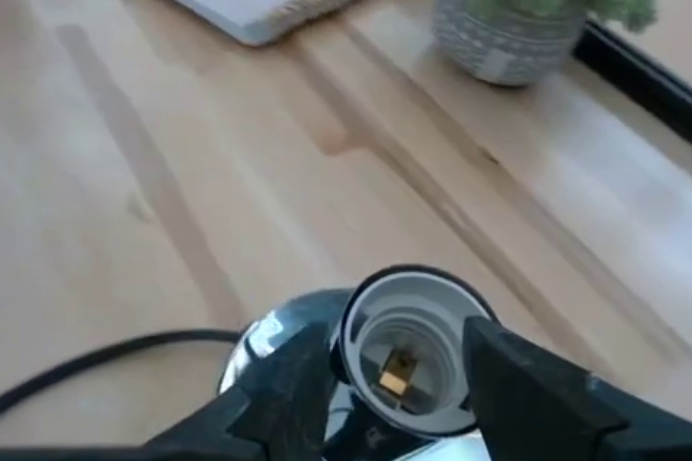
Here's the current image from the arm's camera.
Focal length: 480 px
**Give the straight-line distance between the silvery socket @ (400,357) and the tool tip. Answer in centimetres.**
1.1 cm

